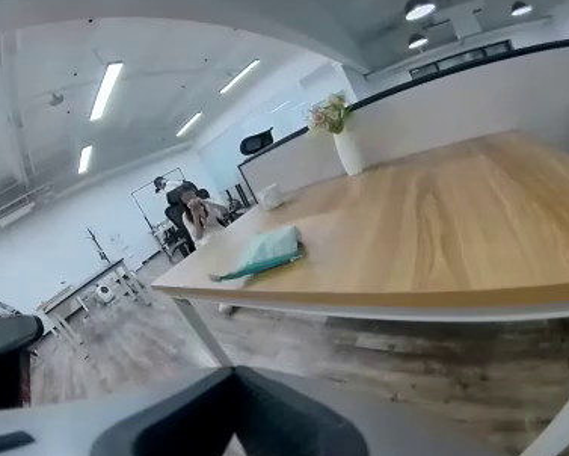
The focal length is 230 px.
By how much does the camera's distance to the spot at pixel (76, 230) exceed its distance to the spot at pixel (126, 307) in meters? Format: JSON
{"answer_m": 0.89}
Are the camera and the spot at pixel (91, 334) separated by more than 5.6 m? Format: JSON
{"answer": false}
The spot at pixel (343, 360) — depth in meters? Format: JSON
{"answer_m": 0.98}
What's the straight distance from the spot at pixel (126, 307) over to the spot at pixel (343, 360) in meters? Format: JSON
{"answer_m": 3.36}
Guess how far the spot at pixel (228, 56) is from the lens. Give it in meters. Format: JSON
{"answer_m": 4.38}
Does the spot at pixel (384, 261) fall at a range of less than 0.51 m from the camera? Format: JSON
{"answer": true}
How far back from the lens is the spot at pixel (94, 135) in meters? Format: JSON
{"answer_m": 3.70}
What's the as-the-crow-flies distance from the spot at pixel (384, 261) to the spot at pixel (94, 135) in meters? Format: JSON
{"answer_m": 5.72}
